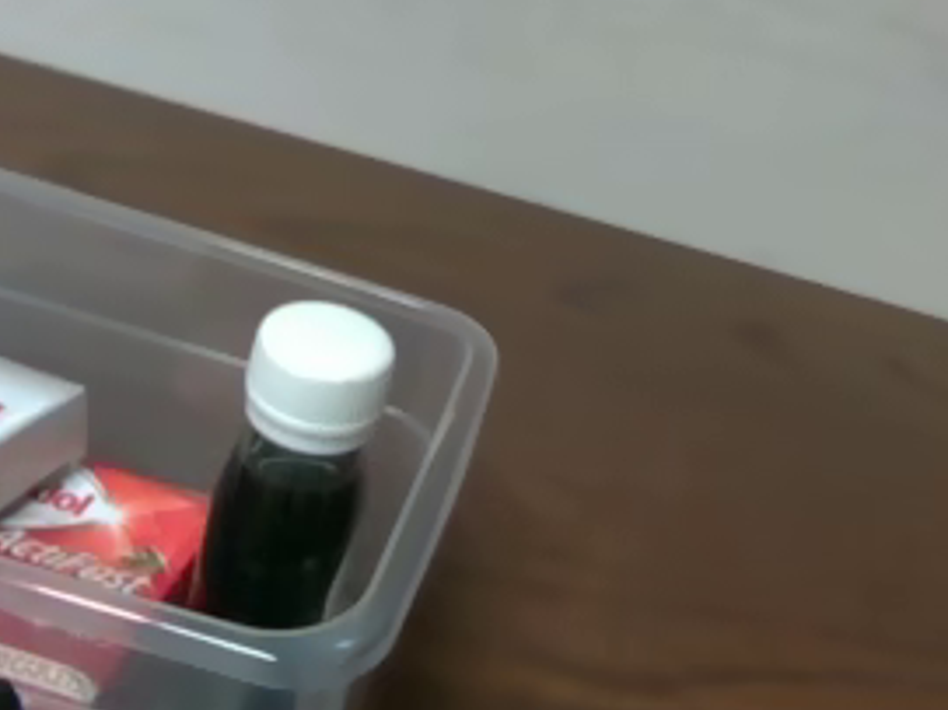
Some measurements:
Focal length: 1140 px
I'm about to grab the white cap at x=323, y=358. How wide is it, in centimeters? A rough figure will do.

3

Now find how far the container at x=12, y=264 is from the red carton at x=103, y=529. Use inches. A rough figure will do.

3

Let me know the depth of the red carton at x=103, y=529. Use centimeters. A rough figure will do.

28

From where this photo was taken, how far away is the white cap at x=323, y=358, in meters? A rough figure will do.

0.23

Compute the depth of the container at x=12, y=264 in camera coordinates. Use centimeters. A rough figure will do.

30

